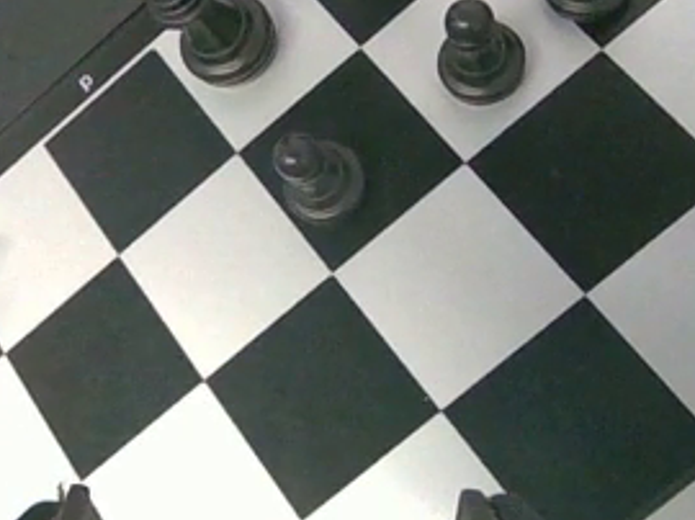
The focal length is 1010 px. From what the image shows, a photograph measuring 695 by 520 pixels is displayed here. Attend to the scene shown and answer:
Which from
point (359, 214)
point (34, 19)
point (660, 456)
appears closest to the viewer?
point (660, 456)

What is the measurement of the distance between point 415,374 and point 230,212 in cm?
4.7

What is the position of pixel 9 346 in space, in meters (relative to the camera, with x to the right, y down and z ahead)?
(-0.069, 0.018, 0.201)

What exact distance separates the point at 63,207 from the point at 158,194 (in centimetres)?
2.2

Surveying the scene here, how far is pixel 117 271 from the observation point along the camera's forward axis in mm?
198

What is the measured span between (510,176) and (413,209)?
0.018m

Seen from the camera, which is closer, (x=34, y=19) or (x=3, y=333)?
(x=3, y=333)

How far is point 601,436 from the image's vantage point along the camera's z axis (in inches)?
6.73

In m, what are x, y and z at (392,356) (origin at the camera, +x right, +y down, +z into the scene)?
(0.008, 0.017, 0.181)

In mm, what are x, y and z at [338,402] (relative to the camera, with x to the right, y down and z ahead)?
(-2, 25, 182)

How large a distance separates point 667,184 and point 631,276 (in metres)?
0.017

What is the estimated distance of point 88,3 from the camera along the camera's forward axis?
0.759ft

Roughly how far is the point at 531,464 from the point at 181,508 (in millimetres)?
63

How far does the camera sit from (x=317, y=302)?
0.613 feet

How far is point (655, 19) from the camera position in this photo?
0.598 feet

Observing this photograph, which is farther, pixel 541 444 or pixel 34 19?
pixel 34 19

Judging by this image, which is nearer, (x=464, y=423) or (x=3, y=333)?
(x=464, y=423)

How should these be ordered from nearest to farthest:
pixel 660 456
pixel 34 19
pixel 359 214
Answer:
pixel 660 456
pixel 359 214
pixel 34 19

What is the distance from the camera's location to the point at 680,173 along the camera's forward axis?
0.577ft

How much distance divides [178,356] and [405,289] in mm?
45

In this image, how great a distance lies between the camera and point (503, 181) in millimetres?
183

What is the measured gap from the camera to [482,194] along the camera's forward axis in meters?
0.183

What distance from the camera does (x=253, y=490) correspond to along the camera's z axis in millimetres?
183
